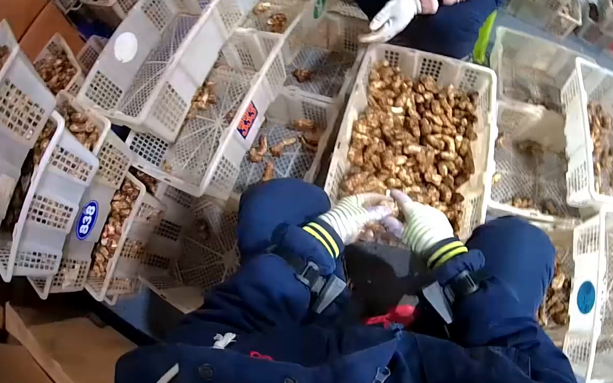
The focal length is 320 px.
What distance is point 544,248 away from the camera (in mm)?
441

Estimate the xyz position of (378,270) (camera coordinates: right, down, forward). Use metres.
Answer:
(0.204, 0.231, 0.905)

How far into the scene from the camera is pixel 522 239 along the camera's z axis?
439mm

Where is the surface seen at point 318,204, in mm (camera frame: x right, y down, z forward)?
(23, 24, 613)

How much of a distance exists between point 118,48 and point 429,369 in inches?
43.01

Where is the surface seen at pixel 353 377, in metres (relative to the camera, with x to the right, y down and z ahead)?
(0.028, 0.144, 0.217)

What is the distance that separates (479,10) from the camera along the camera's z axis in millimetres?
621

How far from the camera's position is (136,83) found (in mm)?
908

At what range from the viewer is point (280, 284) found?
17.22 inches

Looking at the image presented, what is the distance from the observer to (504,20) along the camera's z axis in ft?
3.933

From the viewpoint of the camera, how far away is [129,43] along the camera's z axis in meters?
0.844

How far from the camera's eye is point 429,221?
50.4cm

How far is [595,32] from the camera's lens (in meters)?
0.921

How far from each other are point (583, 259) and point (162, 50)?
1409 mm

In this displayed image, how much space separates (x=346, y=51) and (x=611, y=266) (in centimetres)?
123.7

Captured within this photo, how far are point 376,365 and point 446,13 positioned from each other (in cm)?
75.0
